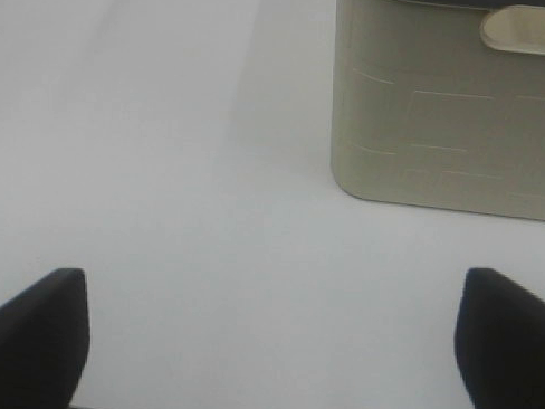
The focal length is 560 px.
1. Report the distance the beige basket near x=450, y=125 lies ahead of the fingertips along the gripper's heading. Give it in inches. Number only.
9.1
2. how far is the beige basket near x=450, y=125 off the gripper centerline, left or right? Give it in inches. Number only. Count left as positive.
-4.5
